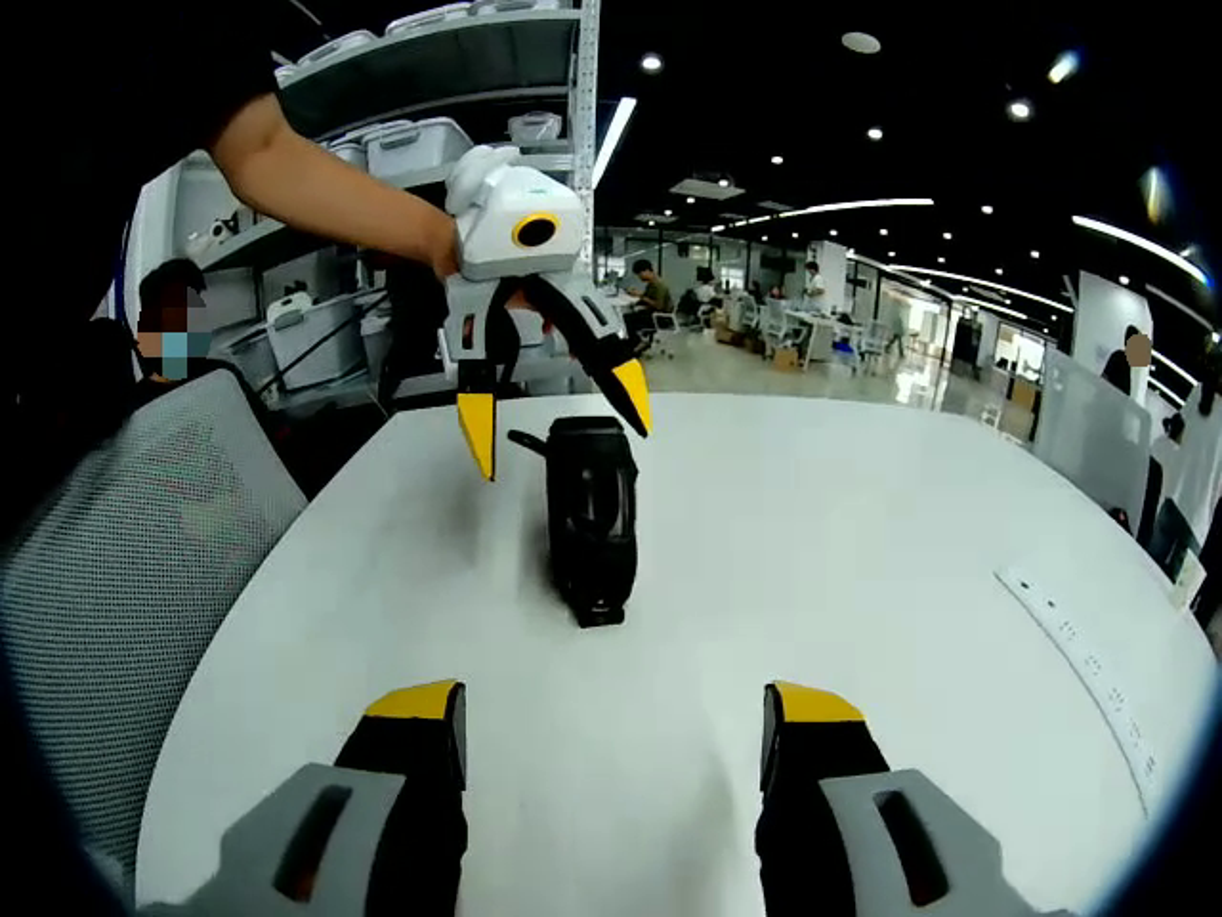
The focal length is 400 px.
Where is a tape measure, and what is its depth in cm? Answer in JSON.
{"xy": [594, 497], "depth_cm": 19.1}
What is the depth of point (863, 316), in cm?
456.6
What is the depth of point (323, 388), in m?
1.035
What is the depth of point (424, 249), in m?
0.238
